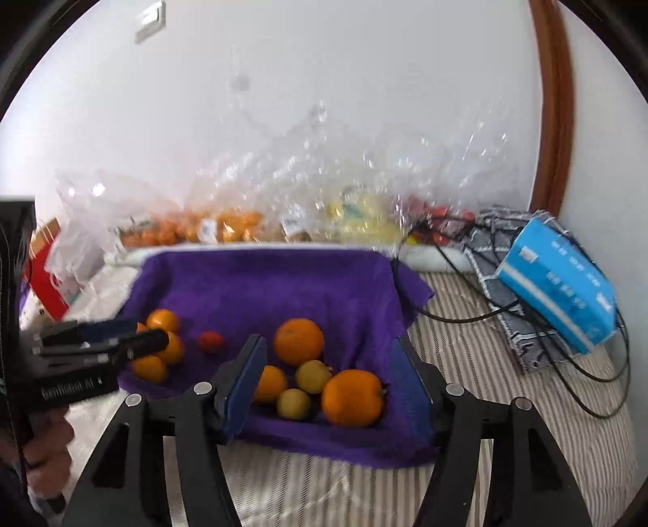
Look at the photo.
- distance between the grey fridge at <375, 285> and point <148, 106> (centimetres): not in the image
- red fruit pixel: <211, 341>
